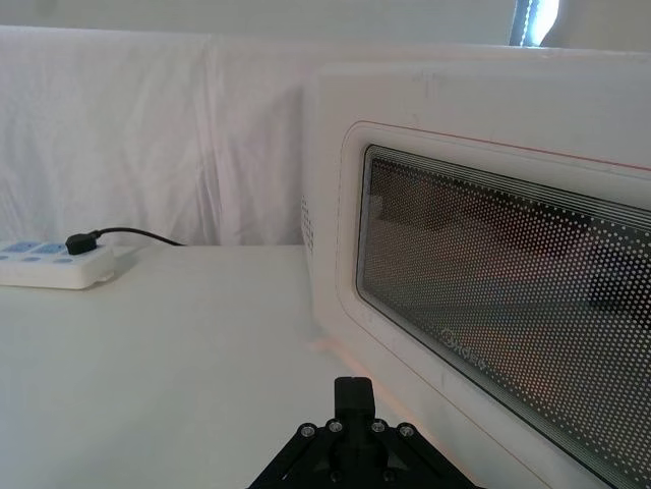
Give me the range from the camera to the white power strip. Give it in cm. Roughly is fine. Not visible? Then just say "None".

47

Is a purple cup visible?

No

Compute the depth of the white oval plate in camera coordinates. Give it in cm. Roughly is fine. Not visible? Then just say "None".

None

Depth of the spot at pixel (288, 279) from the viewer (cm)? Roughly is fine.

52

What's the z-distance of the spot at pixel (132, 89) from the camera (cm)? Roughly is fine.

59

